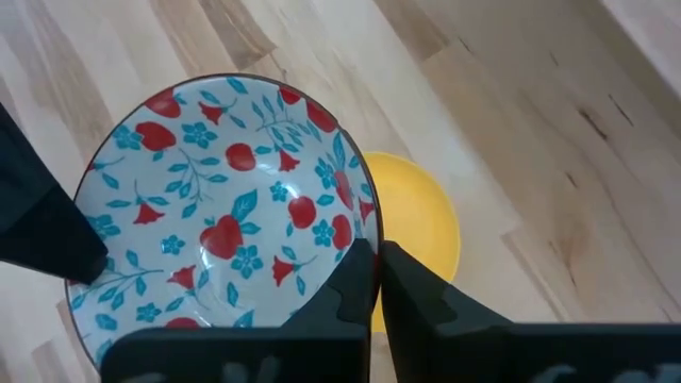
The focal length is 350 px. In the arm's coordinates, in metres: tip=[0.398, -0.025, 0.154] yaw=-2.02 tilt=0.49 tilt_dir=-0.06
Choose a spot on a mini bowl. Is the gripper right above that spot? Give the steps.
Mini bowl: at (225, 225)
Where the gripper would land: (397, 236)
Gap right in the image ≈ -0.064 m
Gap up in the image ≈ 0.009 m
Image right, in the arm's axes = (cos(yaw), sin(yaw)) = (cos(-2.02), sin(-2.02)) = (-0.434, -0.901)
Image up, in the arm's axes = (-sin(yaw), cos(yaw)) = (0.901, -0.434)
Move = gap right · image right + gap up · image up = -0.064 · (-0.434, -0.901) + 0.009 · (0.901, -0.434) = (0.036, 0.054) m
Target = tip + move = (0.398, -0.025) + (0.036, 0.054) = (0.434, 0.029) m
Length of the move = √(0.036² + 0.054²) = 0.065 m
Lined up (within 0.02 m)? 0.065 ≥ 0.02, so no
